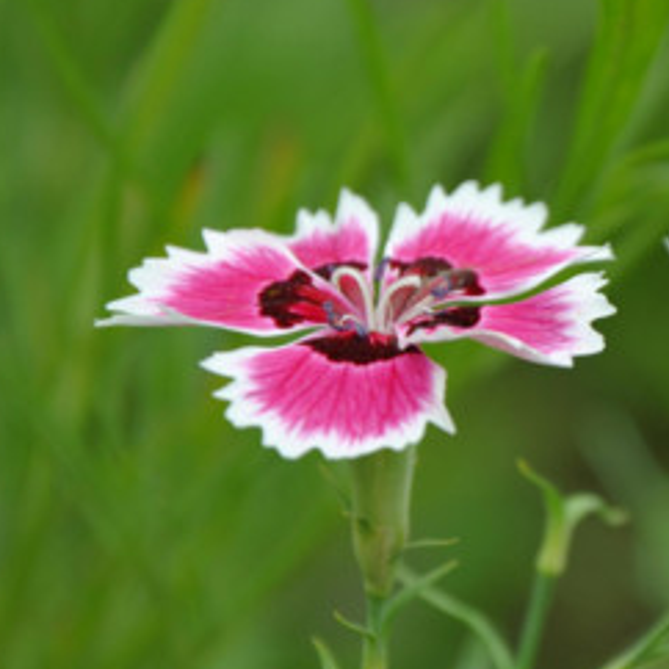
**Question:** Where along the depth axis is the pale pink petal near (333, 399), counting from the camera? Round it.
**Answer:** Around 17 centimetres.

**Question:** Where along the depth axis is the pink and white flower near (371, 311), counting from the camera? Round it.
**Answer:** Around 17 centimetres.

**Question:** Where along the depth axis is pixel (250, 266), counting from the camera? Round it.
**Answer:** Around 18 centimetres.

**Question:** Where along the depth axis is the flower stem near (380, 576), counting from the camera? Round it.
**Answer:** Around 17 centimetres.

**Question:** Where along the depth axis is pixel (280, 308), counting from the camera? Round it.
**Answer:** Around 17 centimetres.

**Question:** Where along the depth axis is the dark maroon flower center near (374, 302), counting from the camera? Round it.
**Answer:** Around 18 centimetres.

